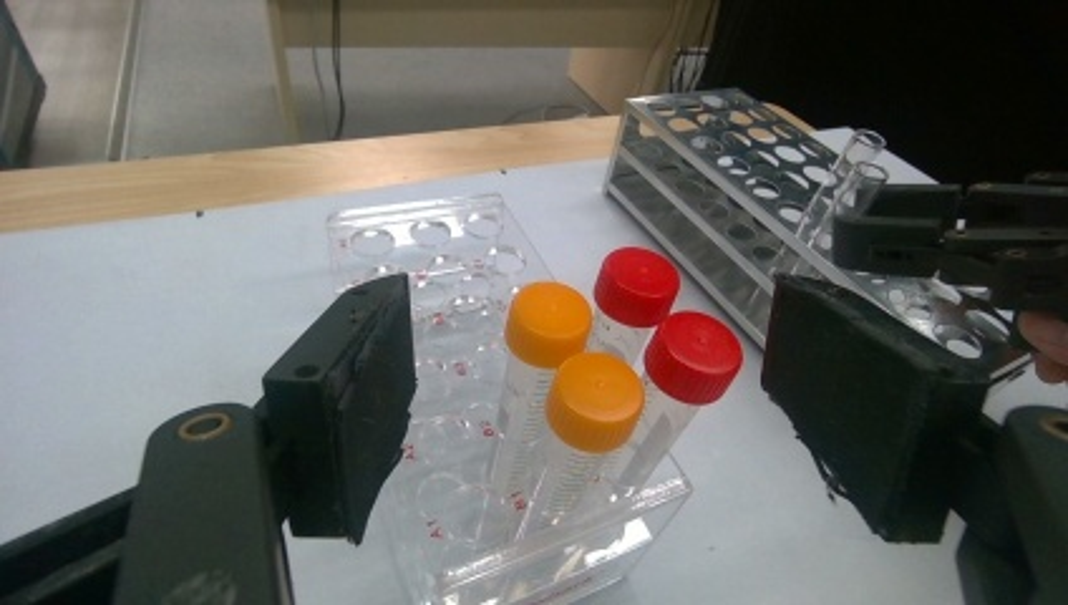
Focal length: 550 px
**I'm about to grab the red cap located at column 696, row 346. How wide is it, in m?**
0.019 m

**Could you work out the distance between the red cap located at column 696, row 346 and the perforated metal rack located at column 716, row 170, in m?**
0.207 m

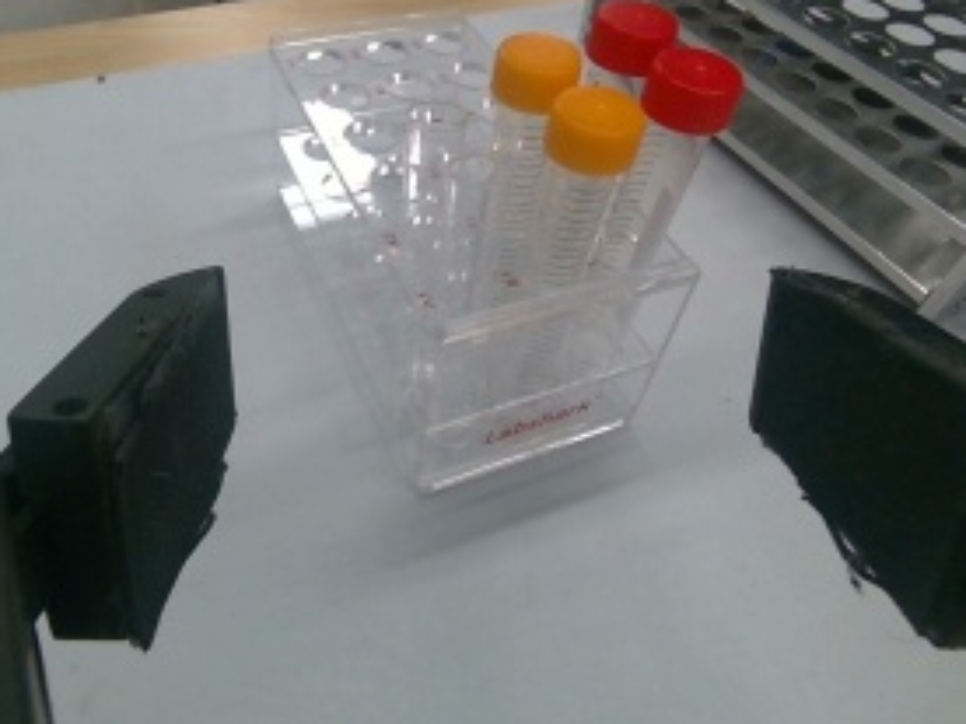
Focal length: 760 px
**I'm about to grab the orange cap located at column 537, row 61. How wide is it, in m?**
0.019 m

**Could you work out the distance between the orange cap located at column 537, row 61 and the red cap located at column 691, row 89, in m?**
0.036 m

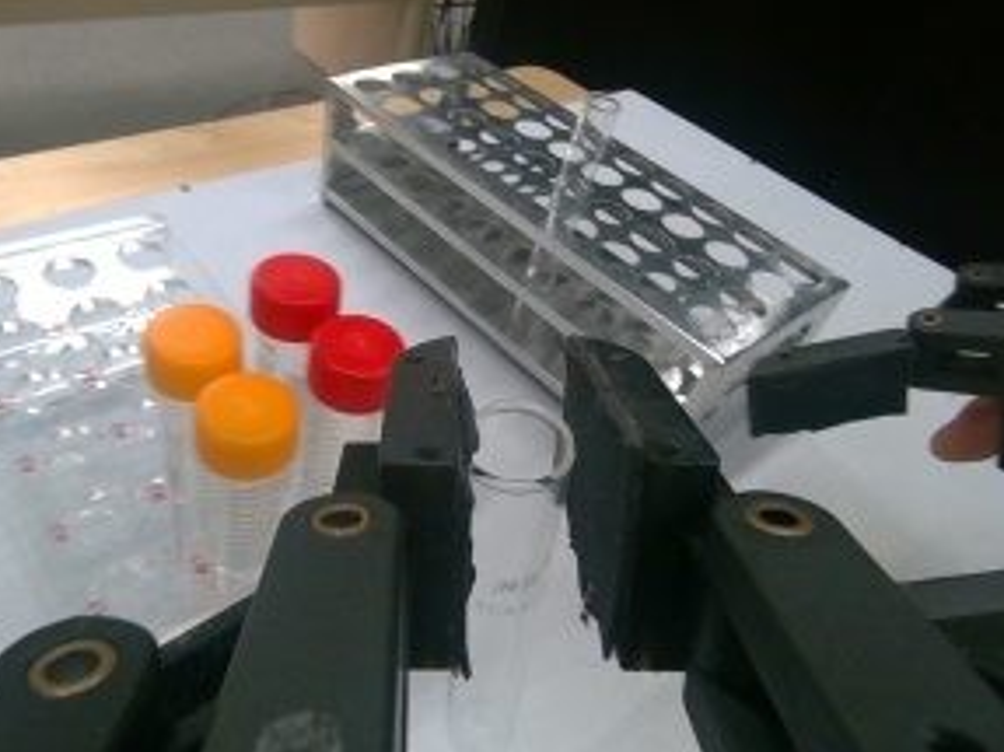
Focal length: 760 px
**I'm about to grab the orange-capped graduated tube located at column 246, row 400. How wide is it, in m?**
0.017 m

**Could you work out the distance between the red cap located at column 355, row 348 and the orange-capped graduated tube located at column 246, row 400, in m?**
0.025 m

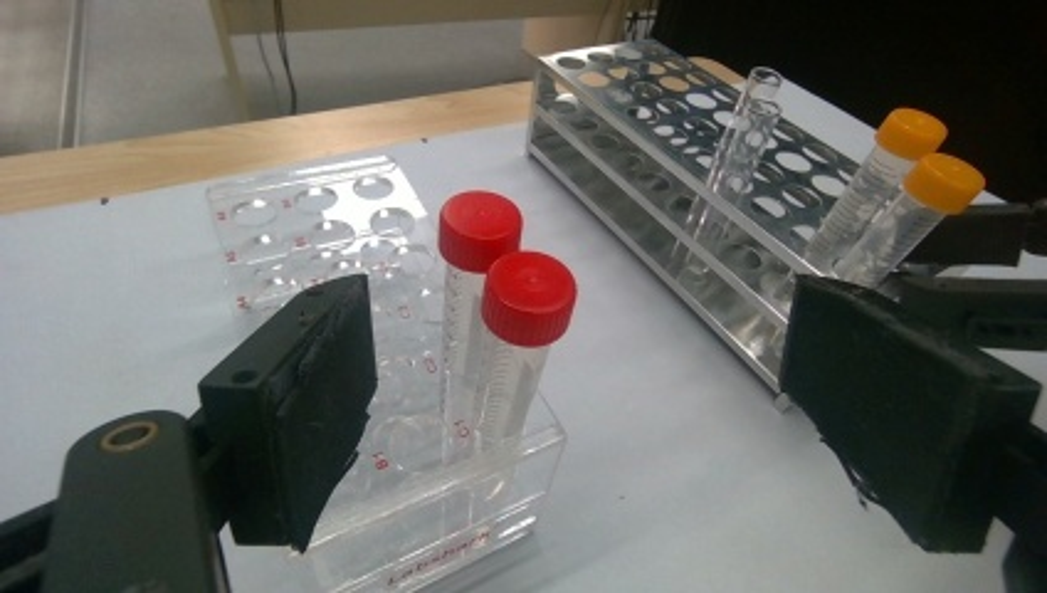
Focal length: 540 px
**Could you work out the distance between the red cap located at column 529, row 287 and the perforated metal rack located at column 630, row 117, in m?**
0.216 m

